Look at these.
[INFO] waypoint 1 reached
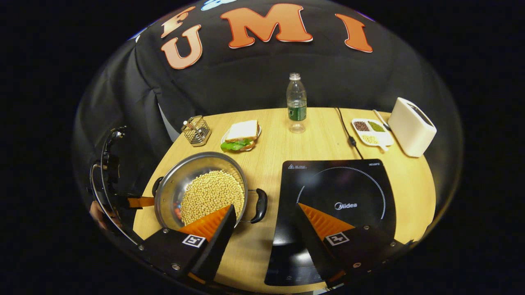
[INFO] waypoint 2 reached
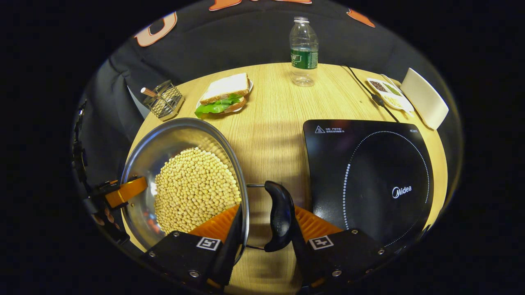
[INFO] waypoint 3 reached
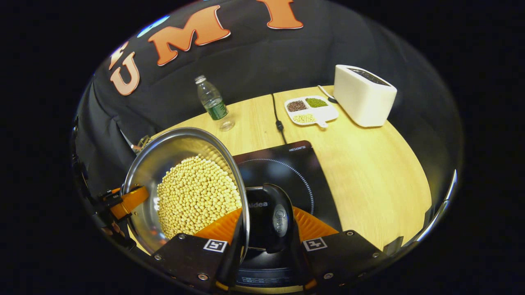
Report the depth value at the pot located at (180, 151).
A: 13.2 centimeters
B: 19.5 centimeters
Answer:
B
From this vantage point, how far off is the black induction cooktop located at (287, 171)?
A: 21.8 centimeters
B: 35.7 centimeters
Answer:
A
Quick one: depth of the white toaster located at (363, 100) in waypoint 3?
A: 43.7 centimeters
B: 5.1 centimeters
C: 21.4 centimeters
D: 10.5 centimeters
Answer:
C
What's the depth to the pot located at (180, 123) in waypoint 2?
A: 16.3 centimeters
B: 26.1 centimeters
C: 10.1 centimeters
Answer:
A
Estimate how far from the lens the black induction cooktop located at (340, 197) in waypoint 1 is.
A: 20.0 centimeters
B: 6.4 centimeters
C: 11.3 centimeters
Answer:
A
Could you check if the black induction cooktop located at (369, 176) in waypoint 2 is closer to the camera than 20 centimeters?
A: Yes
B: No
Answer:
A
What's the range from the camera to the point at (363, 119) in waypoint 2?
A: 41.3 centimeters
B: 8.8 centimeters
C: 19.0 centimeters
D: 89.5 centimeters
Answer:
C
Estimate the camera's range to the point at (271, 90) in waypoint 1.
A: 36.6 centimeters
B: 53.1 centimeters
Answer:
B
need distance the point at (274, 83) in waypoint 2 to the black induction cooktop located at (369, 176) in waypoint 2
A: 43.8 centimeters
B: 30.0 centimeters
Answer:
B
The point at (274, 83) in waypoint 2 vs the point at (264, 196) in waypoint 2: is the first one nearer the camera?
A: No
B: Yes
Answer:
A
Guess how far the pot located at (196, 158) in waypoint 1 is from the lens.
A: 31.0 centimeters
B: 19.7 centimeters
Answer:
A
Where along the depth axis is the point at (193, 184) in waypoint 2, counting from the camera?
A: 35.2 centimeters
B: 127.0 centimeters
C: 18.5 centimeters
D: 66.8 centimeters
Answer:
C
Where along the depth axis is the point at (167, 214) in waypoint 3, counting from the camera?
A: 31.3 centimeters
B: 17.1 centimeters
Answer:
B
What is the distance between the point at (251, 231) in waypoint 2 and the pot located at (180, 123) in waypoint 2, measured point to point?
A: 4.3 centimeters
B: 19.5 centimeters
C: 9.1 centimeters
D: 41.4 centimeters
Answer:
B
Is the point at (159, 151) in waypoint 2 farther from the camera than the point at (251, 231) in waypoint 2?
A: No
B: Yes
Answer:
B
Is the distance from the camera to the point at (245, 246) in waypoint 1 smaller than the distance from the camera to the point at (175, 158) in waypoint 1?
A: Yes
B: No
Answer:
A
